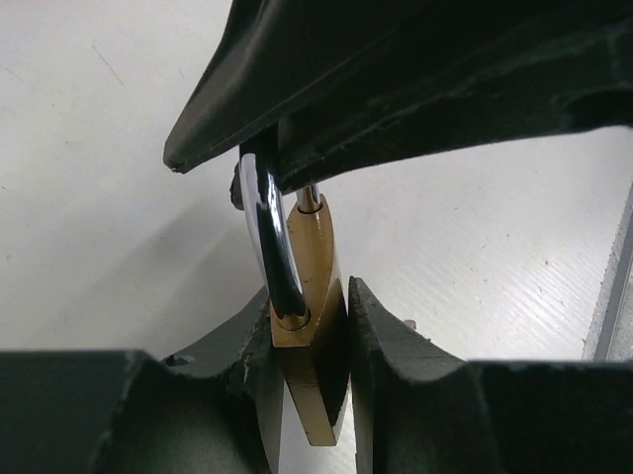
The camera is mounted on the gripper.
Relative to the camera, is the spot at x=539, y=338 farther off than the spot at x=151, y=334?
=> Yes.
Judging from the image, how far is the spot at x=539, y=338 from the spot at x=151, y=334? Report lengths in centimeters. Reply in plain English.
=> They're about 19.0 centimeters apart.
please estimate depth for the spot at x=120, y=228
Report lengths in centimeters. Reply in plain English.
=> I'd estimate 15.1 centimeters.
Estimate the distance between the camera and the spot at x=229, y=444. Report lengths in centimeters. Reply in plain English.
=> 6.4 centimeters or so.
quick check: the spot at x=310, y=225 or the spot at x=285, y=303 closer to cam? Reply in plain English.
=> The spot at x=285, y=303, I think.
